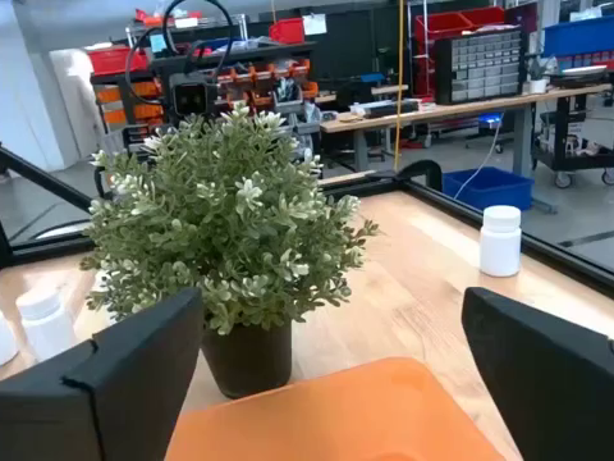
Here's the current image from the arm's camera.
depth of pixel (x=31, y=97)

Around 454.8 cm.

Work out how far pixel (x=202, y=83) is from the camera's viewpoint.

Around 53.2 cm.

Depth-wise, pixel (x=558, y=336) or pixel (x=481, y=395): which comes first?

Pixel (x=558, y=336).

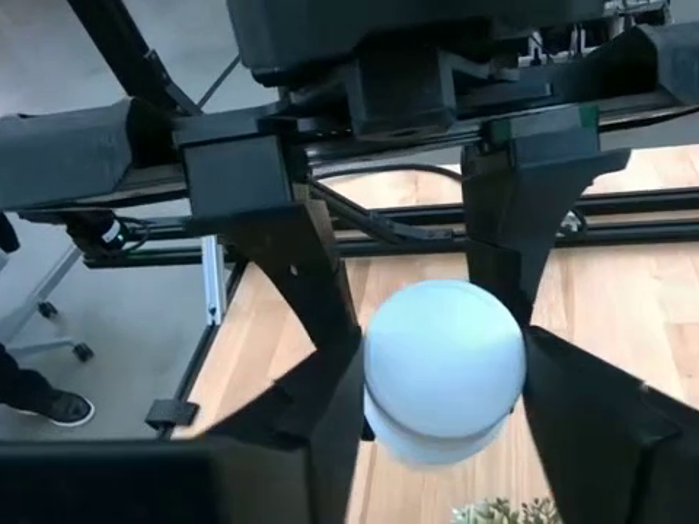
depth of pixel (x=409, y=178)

Around 72.5 cm.

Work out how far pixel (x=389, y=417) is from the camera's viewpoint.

Around 9.9 cm.

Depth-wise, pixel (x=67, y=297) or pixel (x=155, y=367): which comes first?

Pixel (x=155, y=367).

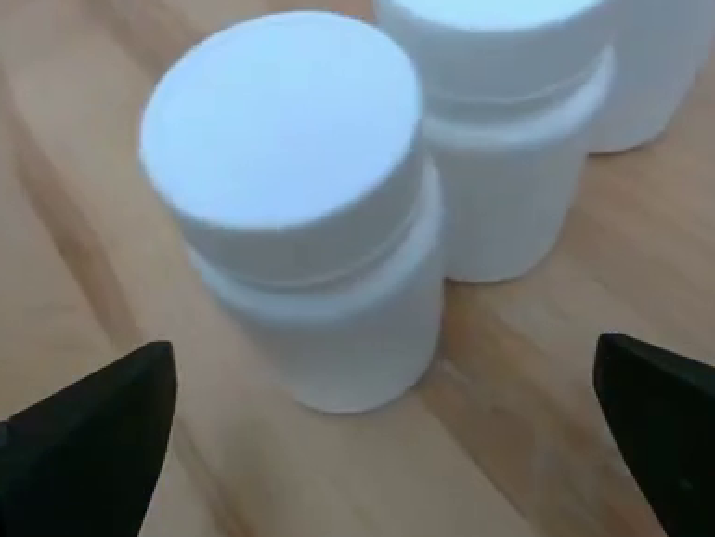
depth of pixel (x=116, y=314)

Around 14.2 cm.

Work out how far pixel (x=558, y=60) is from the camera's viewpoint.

Around 8.0 cm.

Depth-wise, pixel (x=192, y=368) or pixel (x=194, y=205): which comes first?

Pixel (x=194, y=205).

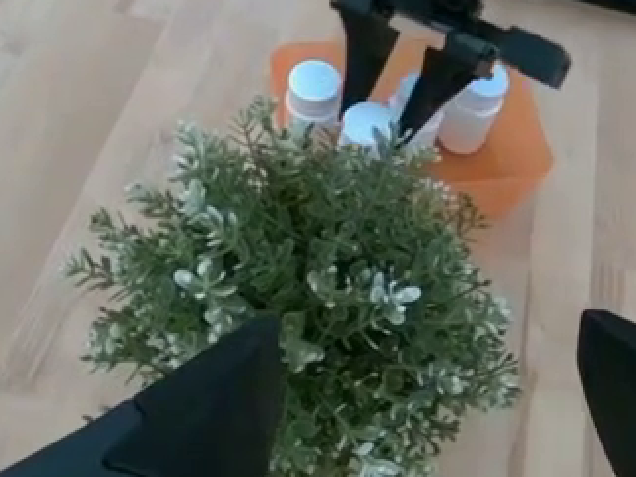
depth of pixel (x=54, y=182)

Around 46.9 cm.

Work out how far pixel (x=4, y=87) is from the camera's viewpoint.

Around 50.2 cm.

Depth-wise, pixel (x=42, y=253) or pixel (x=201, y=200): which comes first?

Pixel (x=201, y=200).

